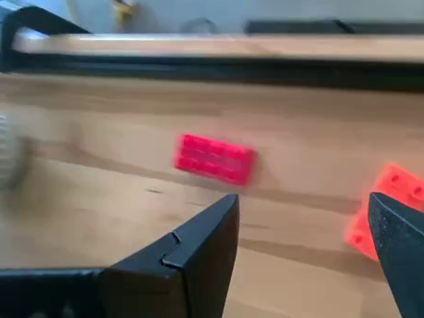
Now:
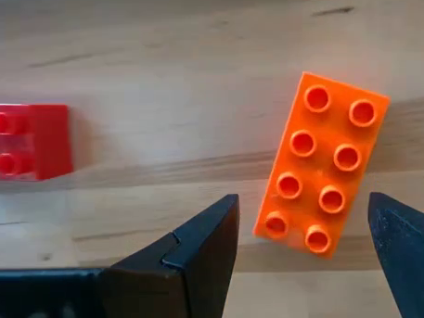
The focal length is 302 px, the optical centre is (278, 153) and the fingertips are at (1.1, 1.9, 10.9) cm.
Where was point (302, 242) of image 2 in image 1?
[371, 252]
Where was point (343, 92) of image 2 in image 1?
[409, 178]
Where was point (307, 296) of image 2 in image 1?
[363, 295]
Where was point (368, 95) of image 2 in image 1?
[422, 183]
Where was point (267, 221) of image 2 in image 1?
[355, 234]
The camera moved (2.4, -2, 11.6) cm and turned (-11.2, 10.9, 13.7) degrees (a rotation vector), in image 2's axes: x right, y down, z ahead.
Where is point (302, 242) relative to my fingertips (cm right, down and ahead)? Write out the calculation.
Match in image 1: (371, 252)
Lens distortion: small
With the camera's turn undone = (371, 252) rotated by (11.2, -10.9, -13.7) degrees = (321, 171)
Shift in y = 171 - 242 = -71 px
Pixels from centre = 171 - 153 = 18 px
Depth = (focal length × move down - pixels from centre × move ahead) / shift = (302 × (-2) - 18 × 11.6) / (-71) = (-604 - 208.8) / (-71) = -812.8 / (-71) = 11.4 cm
Right of the camera = (x - centre x) × depth / focal length = (302 - 278) × 11.4 / 302 = 0.9 cm
Down from the camera = (y - centre y) × depth / focal length = (242 - 153) × 11.4 / 302 = 3.4 cm
From the fingertips = (right, down, depth) - fingertips = (0.9, 3.4, 11.4) - (1.1, 1.9, 10.9) = (-0.2, 1.5, 0.5) cm
Between the fingers? maybe
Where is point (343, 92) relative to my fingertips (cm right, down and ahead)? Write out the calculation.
Match in image 1: (409, 178)
Lens distortion: small
With the camera's turn undone = (409, 178) rotated by (11.2, -10.9, -13.7) degrees = (342, 96)
Shift in y = 96 - 92 = 4 px, too small to triangulate
Depth ≈ 10.6 cm
Right of the camera = (x - centre x) × depth / focal length = (343 - 278) × 10.6 / 302 = 2.3 cm
Down from the camera = (y - centre y) × depth / focal length = (92 - 153) × 10.6 / 302 = -2.1 cm
From the fingertips = (right, down, depth) - fingertips = (2.3, -2.1, 10.6) - (1.1, 1.9, 10.9) = (1.2, -4.0, -0.3) cm
Between the fingers? no
